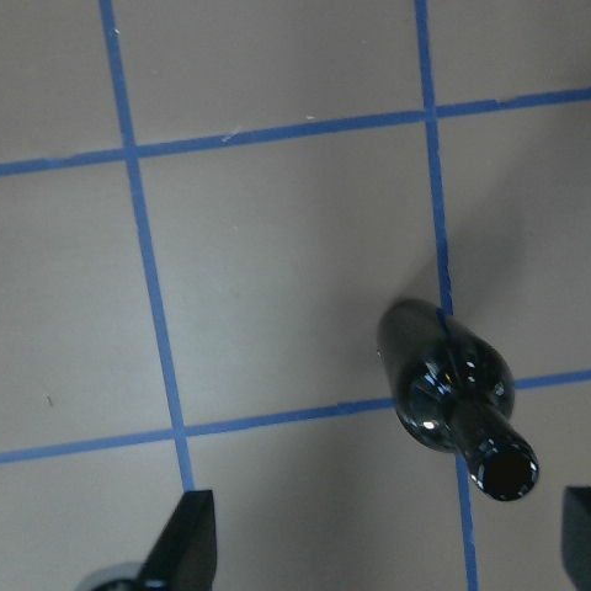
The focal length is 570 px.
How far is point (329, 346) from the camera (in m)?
0.478
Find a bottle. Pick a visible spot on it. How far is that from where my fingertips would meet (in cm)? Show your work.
Where the fingertips would meet: pixel (384, 502), depth ~ 16.0 cm
Bottle: pixel (453, 388), depth ~ 31.1 cm
Ahead = object depth - fingertip depth = 31.1 - 16.0 = 15.1 cm
Right of the fingertips ~ 4.9 cm
Down from the fingertips ~ -0.7 cm
Distance = sqrt(ahead**2 + right**2 + down**2) = sqrt(15.1**2 + 4.9**2 + (-0.7)**2) = 15.9 cm
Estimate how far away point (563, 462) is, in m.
0.506
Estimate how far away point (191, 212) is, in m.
0.453
